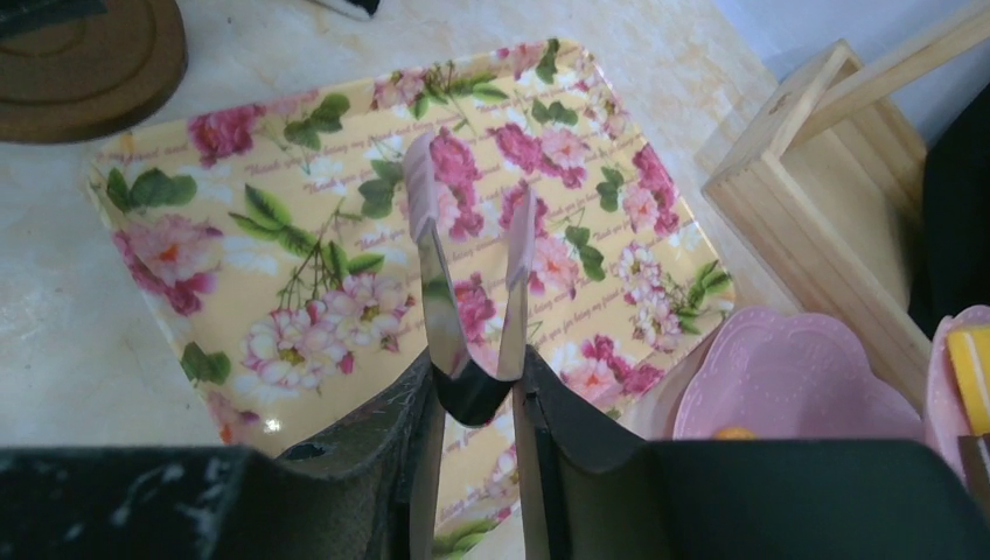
| lateral move to align with the brown saucer @ x=93, y=69 | Left by 16.2 cm |
| remaining stroke from the jaw tips to the brown saucer @ x=93, y=69 | 12.0 cm |
